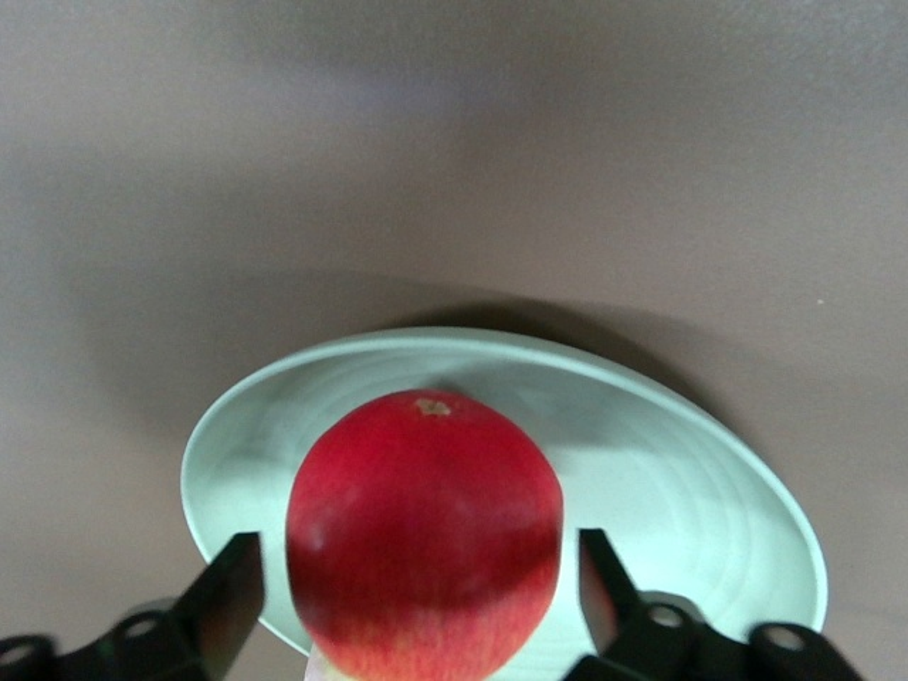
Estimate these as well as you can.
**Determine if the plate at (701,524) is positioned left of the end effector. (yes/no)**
No.

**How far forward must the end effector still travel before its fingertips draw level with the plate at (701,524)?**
Approximately 1.0 cm.

